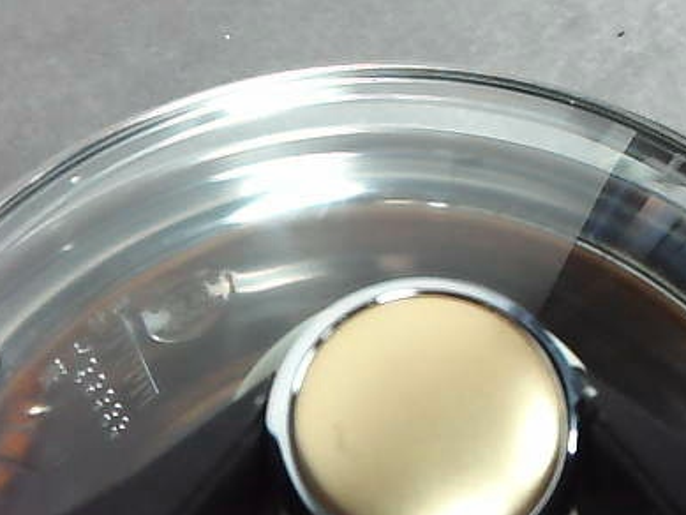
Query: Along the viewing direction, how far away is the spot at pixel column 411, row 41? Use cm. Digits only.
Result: 44.9
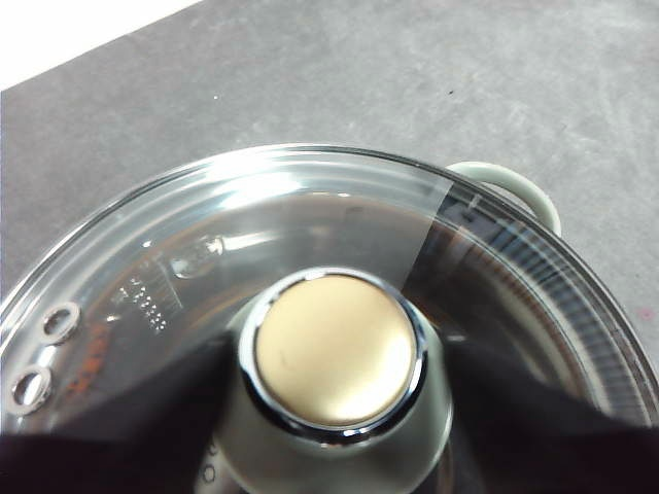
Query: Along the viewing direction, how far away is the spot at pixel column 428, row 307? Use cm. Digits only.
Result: 22.7
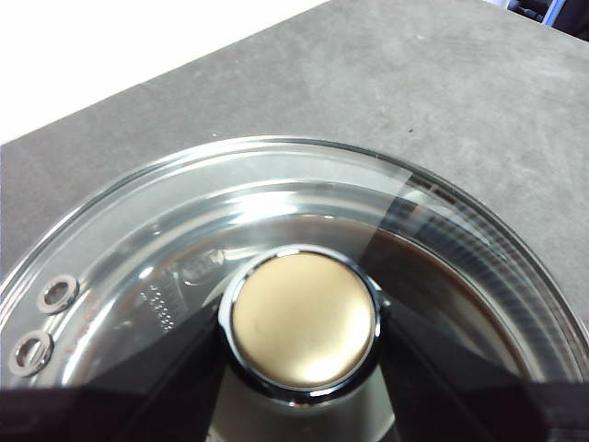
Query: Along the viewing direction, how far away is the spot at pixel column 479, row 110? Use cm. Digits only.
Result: 51.1
